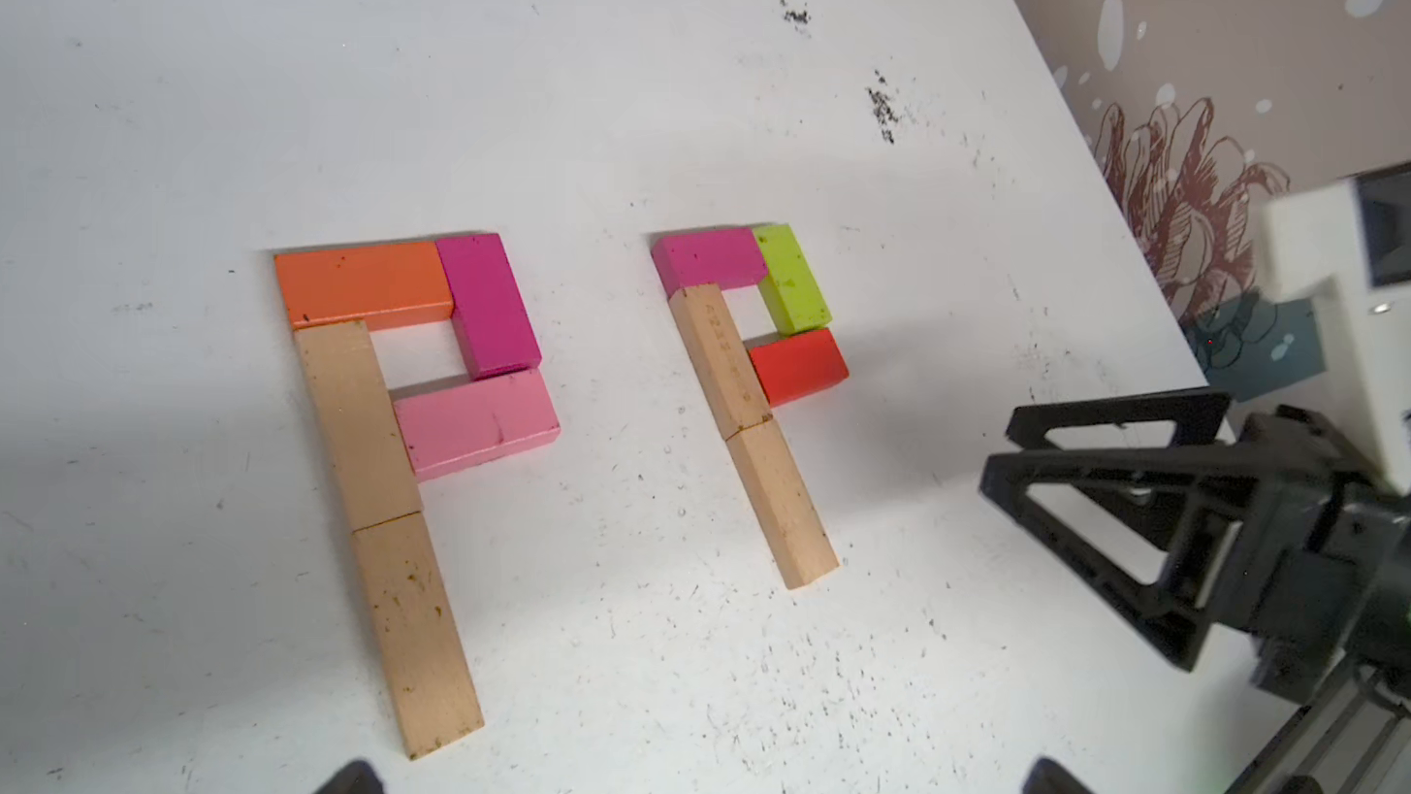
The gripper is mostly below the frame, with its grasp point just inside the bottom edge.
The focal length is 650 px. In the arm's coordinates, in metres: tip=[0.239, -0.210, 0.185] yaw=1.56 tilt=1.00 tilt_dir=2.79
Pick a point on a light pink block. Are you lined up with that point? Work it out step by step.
Light pink block: pixel (490, 418)
Where the gripper would land, going straight down: (474, 771)
Offset right in the picture ~ -0.014 m (measured in the arm's xy plane; from this camera angle, the point appears right of the landing spot)
Offset up in the picture ~ 0.119 m
Picture right, in the arm's axes = (cos(yaw), sin(yaw)) = (cos(1.56), sin(1.56)) = (0.011, 1.000)
Picture up, in the arm's axes = (-sin(yaw), cos(yaw)) = (-1.000, 0.011)
Move = offset right * picture right + offset up * picture up = -0.014 * (0.011, 1.000) + 0.119 * (-1.000, 0.011) = (-0.119, -0.013) m
Goal = tip + move = (0.239, -0.210) + (-0.119, -0.013) = (0.120, -0.223) m
Length of the move = sqrt((-0.119)**2 + (-0.013)**2) = 0.120 m
Lined up (within 0.02 m)? 0.120 >= 0.02, so no
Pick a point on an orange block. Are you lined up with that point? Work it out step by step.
Orange block: pixel (380, 284)
Where the gripper would land, going straight down: (474, 771)
Offset right in the picture ~ -0.063 m
Offset up in the picture ~ 0.163 m
Picture right, in the arm's axes = (cos(yaw), sin(yaw)) = (cos(1.56), sin(1.56)) = (0.011, 1.000)
Picture up, in the arm's axes = (-sin(yaw), cos(yaw)) = (-1.000, 0.011)
Move = offset right * picture right + offset up * picture up = -0.063 * (0.011, 1.000) + 0.163 * (-1.000, 0.011) = (-0.164, -0.061) m
Goal = tip + move = (0.239, -0.210) + (-0.164, -0.061) = (0.075, -0.271) m
Length of the move = sqrt((-0.164)**2 + (-0.061)**2) = 0.175 m
Lined up (within 0.02 m)? 0.175 >= 0.02, so no
